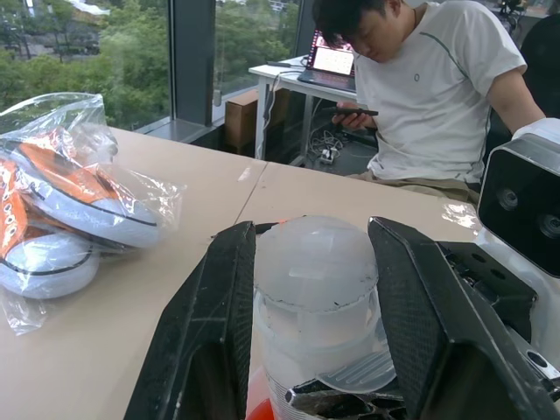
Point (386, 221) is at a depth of 3.8 inches.
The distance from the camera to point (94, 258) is 13.0 inches.
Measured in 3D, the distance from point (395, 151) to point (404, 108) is 5.1 inches.
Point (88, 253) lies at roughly 12.8 inches from the camera.
